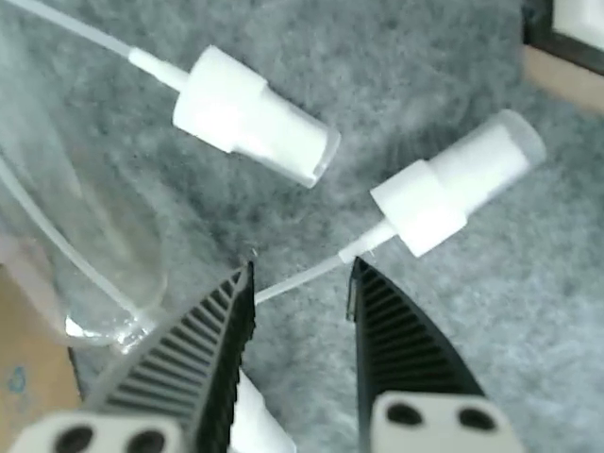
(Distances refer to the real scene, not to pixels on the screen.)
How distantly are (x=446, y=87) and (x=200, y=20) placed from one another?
0.240ft

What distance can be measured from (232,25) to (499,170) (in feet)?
0.286

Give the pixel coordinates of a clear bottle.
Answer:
(85, 245)

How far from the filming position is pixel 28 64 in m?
0.134

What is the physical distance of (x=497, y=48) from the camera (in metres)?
0.119

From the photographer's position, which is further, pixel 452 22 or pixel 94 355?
pixel 94 355

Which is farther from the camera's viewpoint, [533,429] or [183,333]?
[533,429]

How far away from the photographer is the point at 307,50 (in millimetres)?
122

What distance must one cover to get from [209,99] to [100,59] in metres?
0.038

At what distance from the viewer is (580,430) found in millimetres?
154

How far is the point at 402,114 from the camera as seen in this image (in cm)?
12.7

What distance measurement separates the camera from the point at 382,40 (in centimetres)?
11.9

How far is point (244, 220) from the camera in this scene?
14.7 cm

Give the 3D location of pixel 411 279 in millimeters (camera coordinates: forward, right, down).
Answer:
(142, 36, 16)

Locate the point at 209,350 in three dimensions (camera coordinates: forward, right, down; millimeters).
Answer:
(96, -21, 27)

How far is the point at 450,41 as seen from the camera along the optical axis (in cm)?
11.9

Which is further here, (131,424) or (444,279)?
(444,279)
